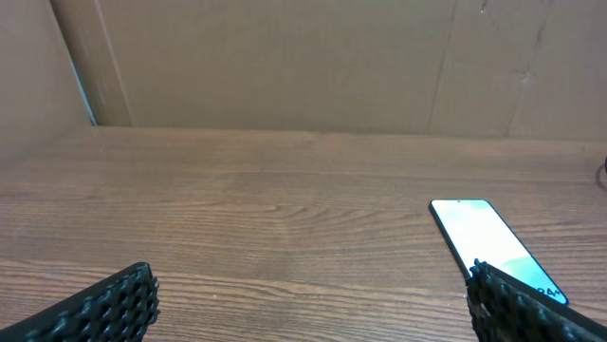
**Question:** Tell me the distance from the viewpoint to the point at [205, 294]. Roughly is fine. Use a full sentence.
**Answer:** Along the camera's viewing axis, the point at [205, 294] is 291 millimeters out.

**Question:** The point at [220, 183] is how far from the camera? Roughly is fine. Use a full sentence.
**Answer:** The point at [220, 183] sits 460 millimeters from the camera.

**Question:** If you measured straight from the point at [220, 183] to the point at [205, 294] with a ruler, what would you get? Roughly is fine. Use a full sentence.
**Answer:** Taking depth into account, the point at [220, 183] and the point at [205, 294] are 198 millimeters apart.

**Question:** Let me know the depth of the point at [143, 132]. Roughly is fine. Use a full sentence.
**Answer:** The camera is separated from the point at [143, 132] by 643 millimeters.

